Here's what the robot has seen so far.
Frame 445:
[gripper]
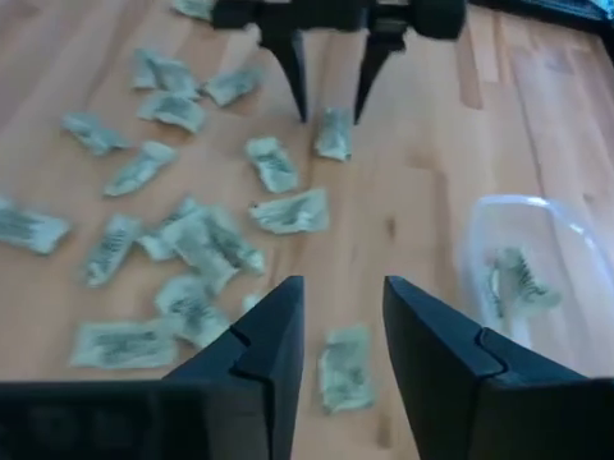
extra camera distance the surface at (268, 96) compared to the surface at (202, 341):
13.2 centimeters
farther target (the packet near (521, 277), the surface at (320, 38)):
The surface at (320, 38)
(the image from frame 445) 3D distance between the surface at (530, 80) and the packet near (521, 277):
27.1 centimeters
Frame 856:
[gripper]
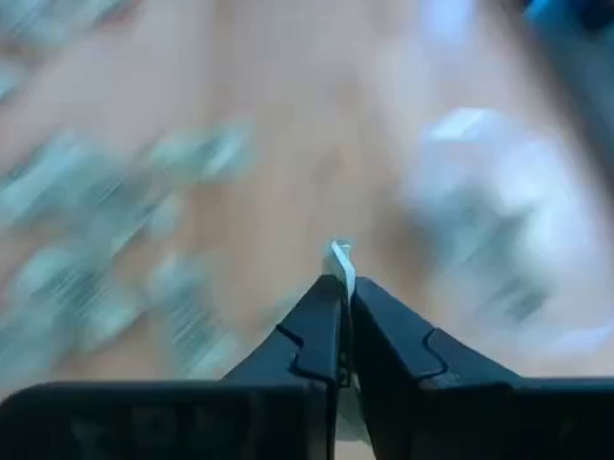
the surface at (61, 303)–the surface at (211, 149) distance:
11.5 centimeters
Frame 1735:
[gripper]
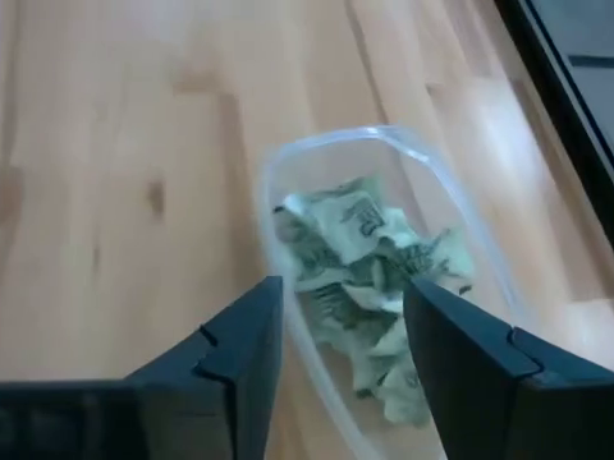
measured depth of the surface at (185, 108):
23.7 centimeters
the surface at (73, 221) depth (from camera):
19.7 centimeters
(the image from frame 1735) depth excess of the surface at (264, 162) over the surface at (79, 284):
4.7 centimeters
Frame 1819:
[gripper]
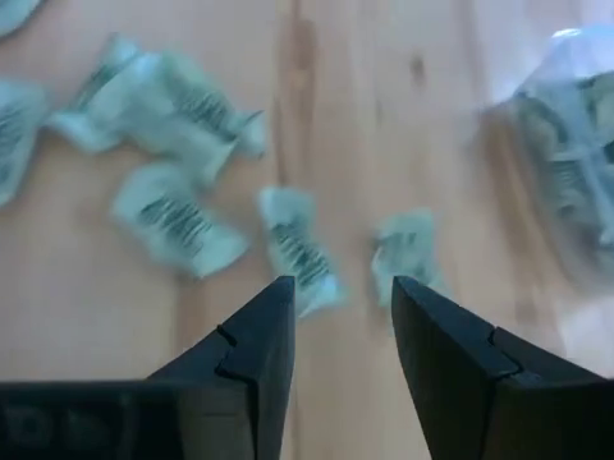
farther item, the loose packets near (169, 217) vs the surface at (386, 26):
The surface at (386, 26)
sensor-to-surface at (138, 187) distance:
16.4 centimeters
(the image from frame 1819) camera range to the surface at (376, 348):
17.9 centimeters
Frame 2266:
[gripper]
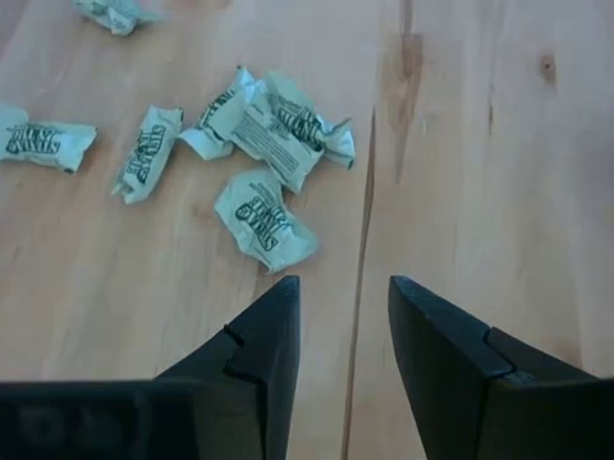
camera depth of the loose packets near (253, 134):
19.5 centimeters
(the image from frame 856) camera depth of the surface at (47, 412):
3.4 centimeters
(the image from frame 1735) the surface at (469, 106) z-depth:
29.0 centimeters
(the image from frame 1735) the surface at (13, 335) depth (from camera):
17.3 centimeters
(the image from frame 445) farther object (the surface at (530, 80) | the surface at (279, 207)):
The surface at (530, 80)
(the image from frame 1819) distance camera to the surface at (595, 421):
4.3 centimeters
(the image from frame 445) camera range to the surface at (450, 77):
43.8 centimeters
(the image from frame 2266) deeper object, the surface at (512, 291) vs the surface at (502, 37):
The surface at (502, 37)
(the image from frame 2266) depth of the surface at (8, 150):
21.1 centimeters
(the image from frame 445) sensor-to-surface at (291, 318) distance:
7.9 centimeters
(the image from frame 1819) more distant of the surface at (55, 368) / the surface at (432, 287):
The surface at (432, 287)
